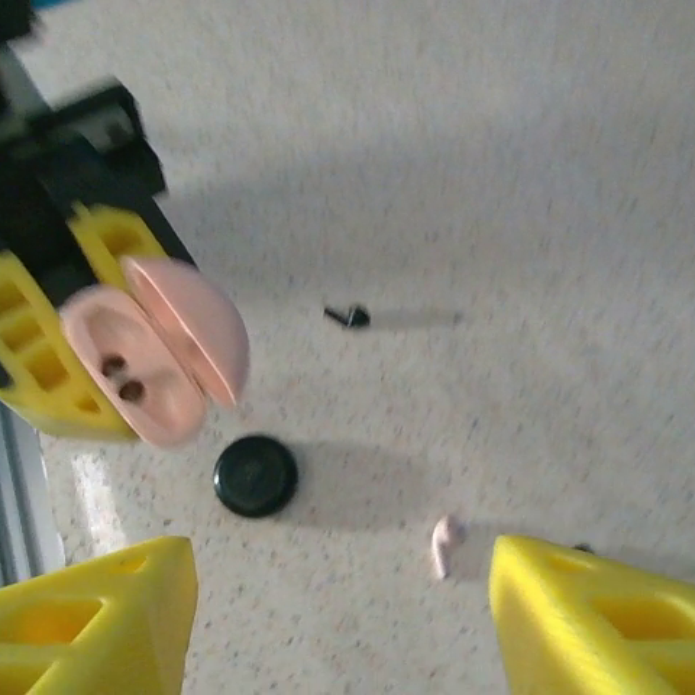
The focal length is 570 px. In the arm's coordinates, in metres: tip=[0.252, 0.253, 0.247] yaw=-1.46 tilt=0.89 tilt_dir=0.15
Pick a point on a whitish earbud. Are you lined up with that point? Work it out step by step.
Whitish earbud: pixel (446, 545)
Going straight down, the gripper lands at: (362, 600)
Offset right in the image ≈ 0.047 m
Offset up in the image ≈ 0.028 m
Image right, in the arm's axes = (cos(yaw), sin(yaw)) = (cos(-1.46), sin(-1.46)) = (0.111, -0.994)
Image up, in the arm's axes = (-sin(yaw), cos(yaw)) = (0.994, 0.111)
Move = offset right · image right + offset up · image up = 0.047 · (0.111, -0.994) + 0.028 · (0.994, 0.111) = (0.033, -0.044) m
New position = tip + move = (0.252, 0.253) + (0.033, -0.044) = (0.285, 0.209) m
Distance to move = √(0.033² + (-0.044)²) = 0.055 m
Lined up (within 0.02 m)? 0.055 ≥ 0.02, so no
